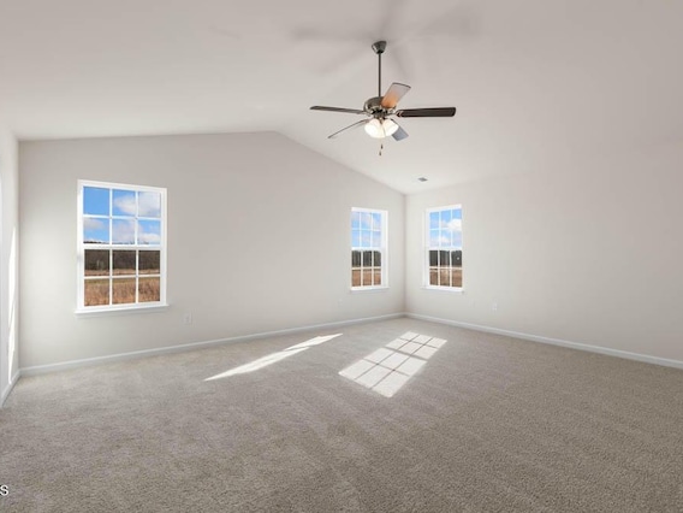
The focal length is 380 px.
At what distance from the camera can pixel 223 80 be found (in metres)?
3.42

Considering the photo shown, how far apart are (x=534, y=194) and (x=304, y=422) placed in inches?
179

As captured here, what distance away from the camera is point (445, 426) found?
2.76 metres

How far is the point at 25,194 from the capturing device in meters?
4.09

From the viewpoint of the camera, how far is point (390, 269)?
7288 millimetres

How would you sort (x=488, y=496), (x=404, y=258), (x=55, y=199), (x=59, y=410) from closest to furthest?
(x=488, y=496)
(x=59, y=410)
(x=55, y=199)
(x=404, y=258)

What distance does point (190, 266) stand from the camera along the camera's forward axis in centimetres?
506

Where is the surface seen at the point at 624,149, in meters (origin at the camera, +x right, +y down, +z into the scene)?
(3.39, -1.28, 4.48)

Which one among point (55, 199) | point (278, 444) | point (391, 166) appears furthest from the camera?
point (391, 166)

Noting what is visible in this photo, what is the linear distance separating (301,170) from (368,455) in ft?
15.1

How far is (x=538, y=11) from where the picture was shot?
8.72 ft

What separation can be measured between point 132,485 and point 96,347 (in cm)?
287

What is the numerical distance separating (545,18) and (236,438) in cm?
369

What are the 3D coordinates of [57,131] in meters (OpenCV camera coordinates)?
(-2.90, -1.27, 3.98)

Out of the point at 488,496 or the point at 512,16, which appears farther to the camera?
the point at 512,16

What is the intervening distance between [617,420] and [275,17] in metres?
3.82

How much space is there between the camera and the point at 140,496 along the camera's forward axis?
2.02m

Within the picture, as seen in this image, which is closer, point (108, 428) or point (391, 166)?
point (108, 428)

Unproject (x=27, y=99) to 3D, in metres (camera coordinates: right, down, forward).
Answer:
(-2.49, -1.25, 3.11)

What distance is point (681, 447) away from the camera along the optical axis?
7.93 feet

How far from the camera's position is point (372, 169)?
6534 mm

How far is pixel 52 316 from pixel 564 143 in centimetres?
620

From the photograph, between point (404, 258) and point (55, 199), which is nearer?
point (55, 199)
